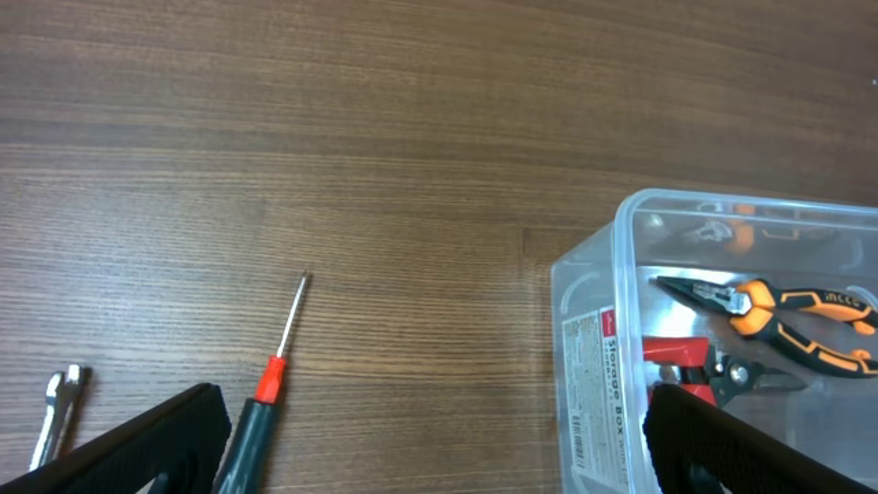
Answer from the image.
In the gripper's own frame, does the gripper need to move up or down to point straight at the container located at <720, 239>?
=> down
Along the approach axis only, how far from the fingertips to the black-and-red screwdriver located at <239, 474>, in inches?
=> approx. 2.9in
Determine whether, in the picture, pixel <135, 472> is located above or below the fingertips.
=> below
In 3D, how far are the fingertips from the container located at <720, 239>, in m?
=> approx. 0.236m
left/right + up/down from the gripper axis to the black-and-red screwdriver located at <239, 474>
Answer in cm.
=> left by 9.7cm, down by 12.2cm
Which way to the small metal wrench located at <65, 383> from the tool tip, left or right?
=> left
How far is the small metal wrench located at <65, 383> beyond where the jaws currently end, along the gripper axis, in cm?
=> approx. 9.6cm
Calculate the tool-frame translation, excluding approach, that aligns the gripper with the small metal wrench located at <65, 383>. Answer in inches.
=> left by 7.3in, down by 3.4in
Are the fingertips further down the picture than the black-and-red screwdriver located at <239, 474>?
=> no
